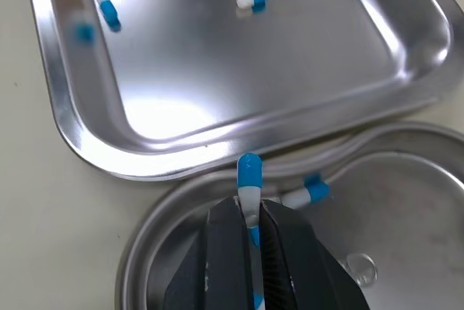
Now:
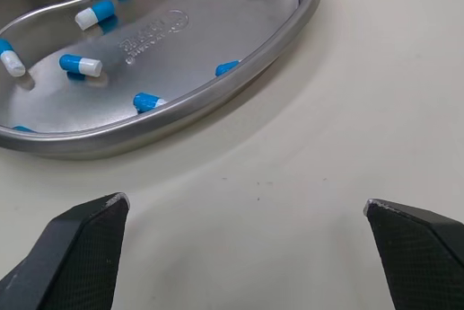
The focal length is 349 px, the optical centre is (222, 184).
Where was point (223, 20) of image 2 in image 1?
[414, 292]
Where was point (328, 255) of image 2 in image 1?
out of view
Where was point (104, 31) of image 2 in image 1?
hidden
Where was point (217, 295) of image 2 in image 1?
out of view
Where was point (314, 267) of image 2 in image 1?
out of view
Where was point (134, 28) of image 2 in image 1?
hidden
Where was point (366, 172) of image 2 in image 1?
out of view
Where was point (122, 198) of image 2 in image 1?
on the gripper
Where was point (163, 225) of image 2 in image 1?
out of view
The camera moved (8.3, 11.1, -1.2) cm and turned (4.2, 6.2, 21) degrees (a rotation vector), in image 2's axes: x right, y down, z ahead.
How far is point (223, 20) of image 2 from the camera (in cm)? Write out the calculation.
In image 1: (414, 292)
Lens distortion: small
Without the rotation = (414, 292) rotated by (-4.2, -6.2, -21) degrees = (400, 246)
Parallax in y = 246 - 20 = 226 px
Pixels from centre = 246 - 184 = 62 px
Depth = (focal length · move down - pixels from centre · move ahead) / parallax = (349 · 11.1 - 62 · (-1.2)) / 226 = (3873.9 - (-74.4)) / 226 = 3948.3 / 226 = 17.5 cm
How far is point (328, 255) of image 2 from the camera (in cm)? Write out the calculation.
In image 1: out of view, so can't triangulate
Estimated depth ≈ 11.9 cm
